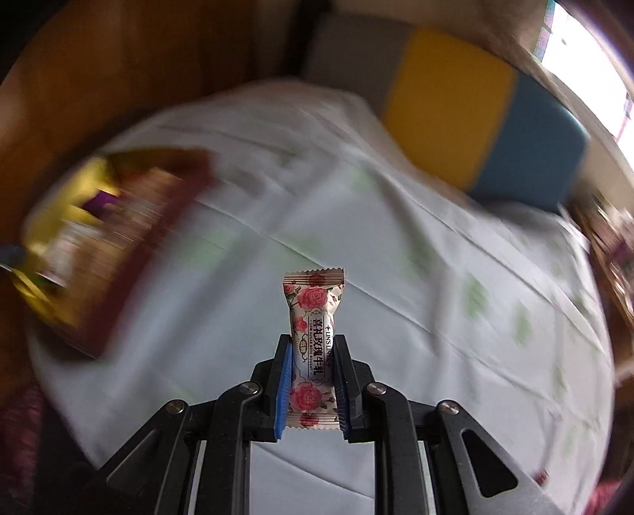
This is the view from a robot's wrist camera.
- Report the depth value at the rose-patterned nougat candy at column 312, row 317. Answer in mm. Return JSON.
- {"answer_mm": 114}
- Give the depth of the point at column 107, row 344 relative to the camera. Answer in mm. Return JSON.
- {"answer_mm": 167}
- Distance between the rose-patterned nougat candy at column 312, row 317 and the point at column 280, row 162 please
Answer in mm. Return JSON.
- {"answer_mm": 287}
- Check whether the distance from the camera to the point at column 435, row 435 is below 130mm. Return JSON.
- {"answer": true}
